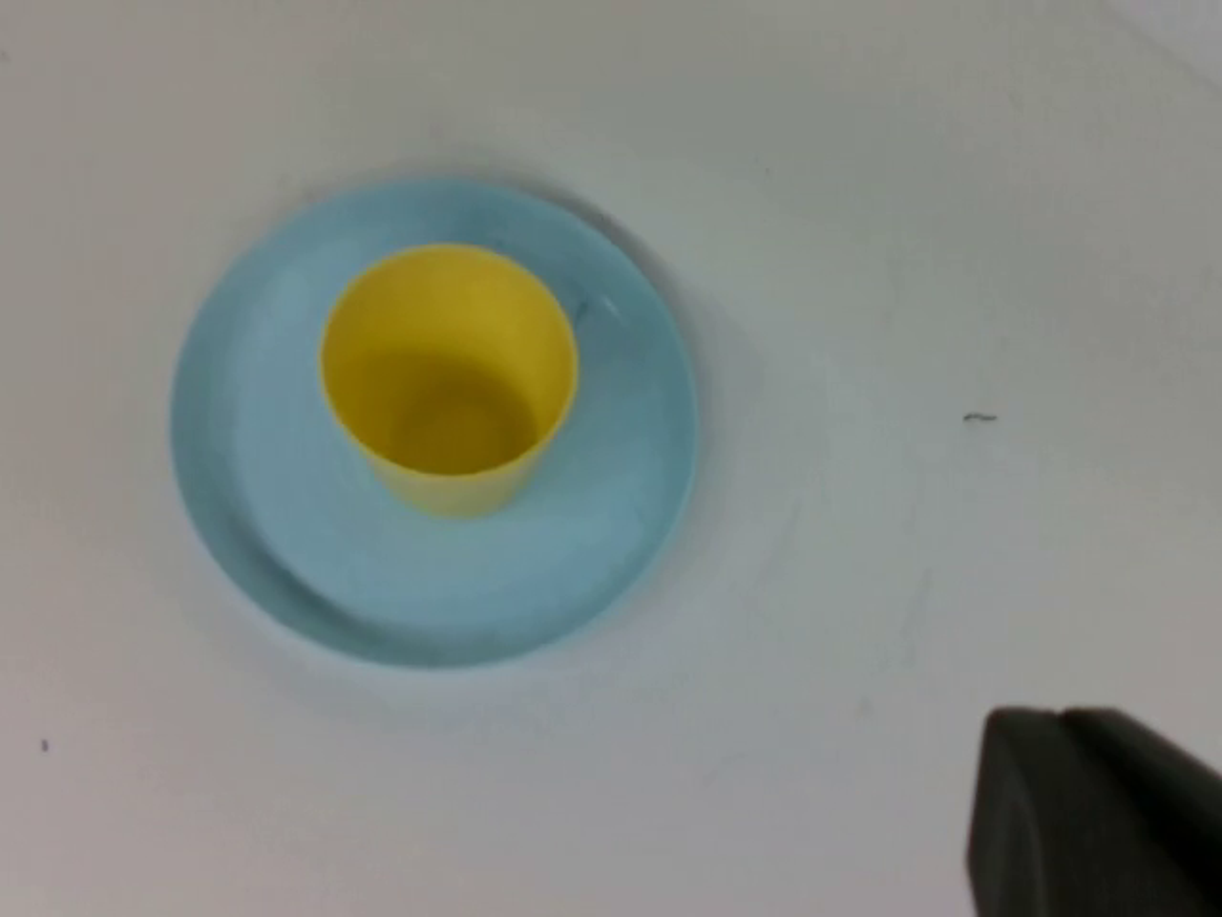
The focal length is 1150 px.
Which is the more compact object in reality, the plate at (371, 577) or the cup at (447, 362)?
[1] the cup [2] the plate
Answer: [1]
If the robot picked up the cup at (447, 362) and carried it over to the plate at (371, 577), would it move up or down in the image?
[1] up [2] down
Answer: [2]
